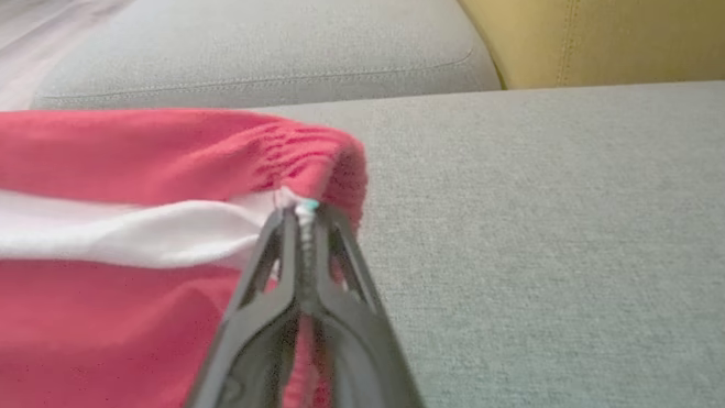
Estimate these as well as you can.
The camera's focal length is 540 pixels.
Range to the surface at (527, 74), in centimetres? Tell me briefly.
The estimated depth of the surface at (527, 74) from the camera is 58.2 centimetres.
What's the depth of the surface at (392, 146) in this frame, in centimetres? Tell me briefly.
Relative to the camera, the surface at (392, 146) sits at a depth of 32.5 centimetres.
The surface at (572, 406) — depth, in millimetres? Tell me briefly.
The range from the camera to the surface at (572, 406) is 180 millimetres.
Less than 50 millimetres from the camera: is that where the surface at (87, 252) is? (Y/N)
N
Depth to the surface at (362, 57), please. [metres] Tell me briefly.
The surface at (362, 57) sits 0.579 metres from the camera.
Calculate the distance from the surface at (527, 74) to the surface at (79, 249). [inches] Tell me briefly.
The surface at (527, 74) and the surface at (79, 249) sit about 21.3 inches from each other.
